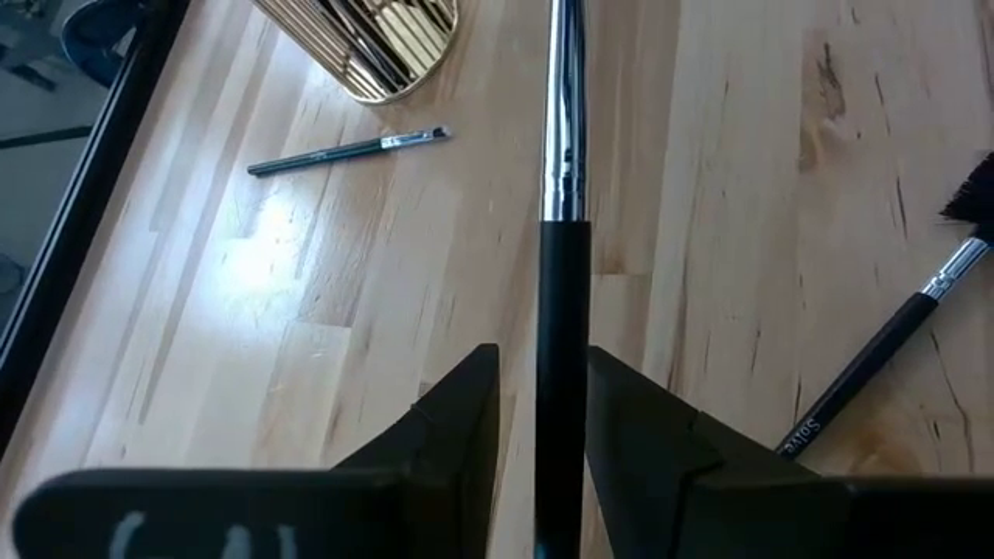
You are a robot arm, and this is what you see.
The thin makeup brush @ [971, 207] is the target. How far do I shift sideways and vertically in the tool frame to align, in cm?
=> 12.3 cm right; 2.7 cm up
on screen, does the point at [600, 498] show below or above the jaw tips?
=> below
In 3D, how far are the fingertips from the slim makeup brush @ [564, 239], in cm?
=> 3.3 cm
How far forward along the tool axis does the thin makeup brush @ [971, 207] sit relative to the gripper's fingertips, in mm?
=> 44 mm
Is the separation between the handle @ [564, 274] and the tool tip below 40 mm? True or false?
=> true
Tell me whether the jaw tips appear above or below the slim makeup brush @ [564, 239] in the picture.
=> below
